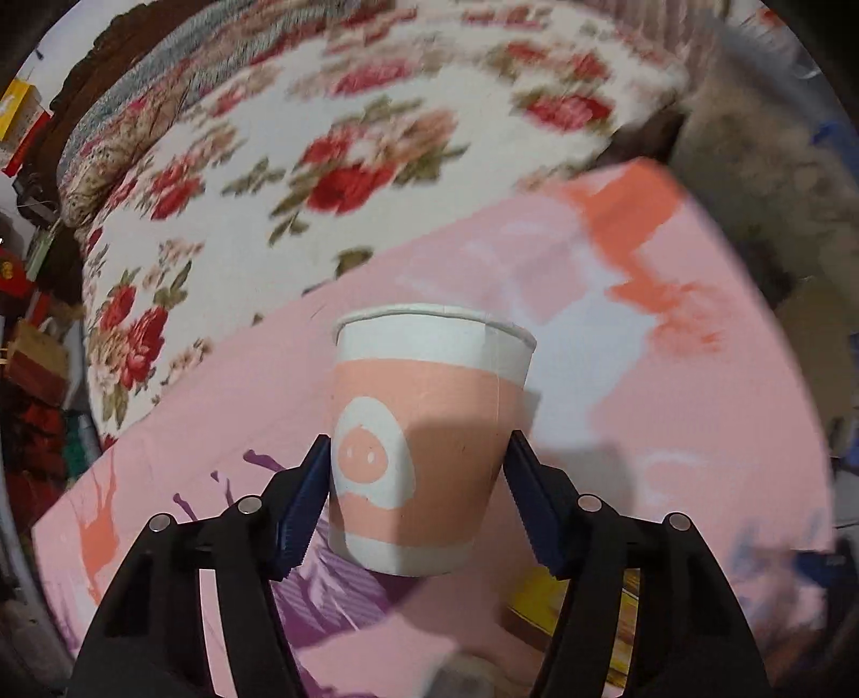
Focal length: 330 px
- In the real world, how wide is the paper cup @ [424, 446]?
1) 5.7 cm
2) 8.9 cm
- 1) 5.7 cm
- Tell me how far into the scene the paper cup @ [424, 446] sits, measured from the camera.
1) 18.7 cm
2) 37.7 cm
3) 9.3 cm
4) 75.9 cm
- 3) 9.3 cm
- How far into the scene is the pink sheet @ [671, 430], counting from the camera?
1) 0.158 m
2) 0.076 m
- 1) 0.158 m
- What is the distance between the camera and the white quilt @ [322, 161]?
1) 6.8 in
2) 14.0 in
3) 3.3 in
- 2) 14.0 in
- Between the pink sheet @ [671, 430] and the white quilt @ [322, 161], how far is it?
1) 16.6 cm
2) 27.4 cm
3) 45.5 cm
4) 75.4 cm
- 3) 45.5 cm
